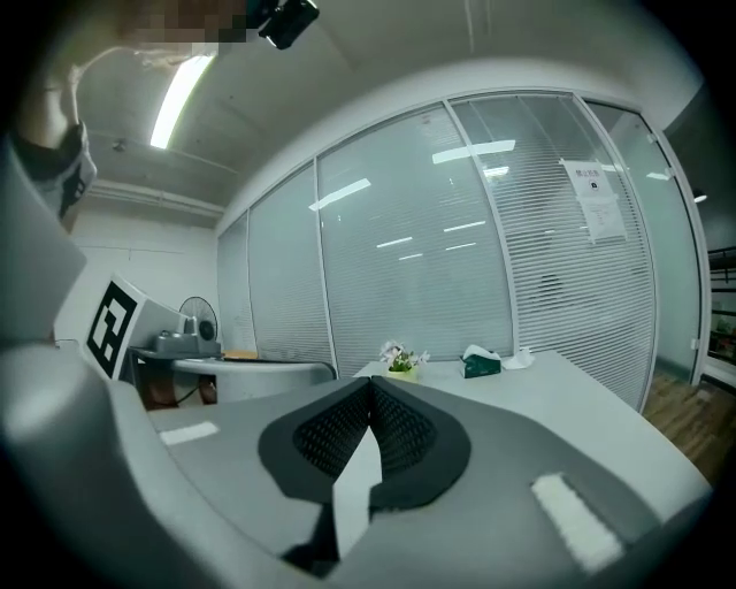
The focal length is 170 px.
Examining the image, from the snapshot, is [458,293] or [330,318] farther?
[330,318]

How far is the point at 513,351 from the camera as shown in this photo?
66.3 centimetres

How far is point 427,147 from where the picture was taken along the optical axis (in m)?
0.838

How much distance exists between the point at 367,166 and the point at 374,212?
357 mm

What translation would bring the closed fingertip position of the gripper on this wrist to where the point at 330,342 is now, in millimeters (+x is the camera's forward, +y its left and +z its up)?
(1014, 268, -295)

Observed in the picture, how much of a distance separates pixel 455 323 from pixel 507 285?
1.017 ft

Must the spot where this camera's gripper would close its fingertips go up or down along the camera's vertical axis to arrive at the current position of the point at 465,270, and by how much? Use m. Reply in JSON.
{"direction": "up", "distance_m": 0.148}

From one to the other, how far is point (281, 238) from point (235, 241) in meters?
1.030

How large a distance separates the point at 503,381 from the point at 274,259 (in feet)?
5.623

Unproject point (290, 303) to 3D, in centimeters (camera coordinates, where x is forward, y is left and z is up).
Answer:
(130.0, 64.5, -10.1)

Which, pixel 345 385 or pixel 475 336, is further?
pixel 475 336

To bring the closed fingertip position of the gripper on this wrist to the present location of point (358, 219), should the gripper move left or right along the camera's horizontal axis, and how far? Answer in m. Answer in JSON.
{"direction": "left", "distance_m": 0.077}

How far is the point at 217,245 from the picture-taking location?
2095 millimetres

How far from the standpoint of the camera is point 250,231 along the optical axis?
5.288 ft

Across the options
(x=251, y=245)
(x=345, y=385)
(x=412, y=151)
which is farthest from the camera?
(x=251, y=245)

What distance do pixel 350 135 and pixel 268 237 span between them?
1.123 m

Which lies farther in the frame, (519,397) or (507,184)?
(507,184)

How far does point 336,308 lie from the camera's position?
1107 millimetres

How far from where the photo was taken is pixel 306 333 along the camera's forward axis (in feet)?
4.017

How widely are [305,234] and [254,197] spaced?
1.091m

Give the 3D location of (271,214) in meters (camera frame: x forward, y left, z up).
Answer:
(1.438, 0.945, 0.721)

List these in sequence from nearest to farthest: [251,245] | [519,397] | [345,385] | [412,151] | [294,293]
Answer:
[345,385] < [519,397] < [412,151] < [294,293] < [251,245]

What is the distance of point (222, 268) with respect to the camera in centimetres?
197.2

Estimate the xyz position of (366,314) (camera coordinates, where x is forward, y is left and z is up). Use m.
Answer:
(1.015, 0.032, -0.143)

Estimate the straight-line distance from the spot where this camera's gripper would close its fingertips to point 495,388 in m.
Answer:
0.628

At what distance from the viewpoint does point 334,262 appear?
1.112 m

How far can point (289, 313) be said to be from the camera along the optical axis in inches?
51.47
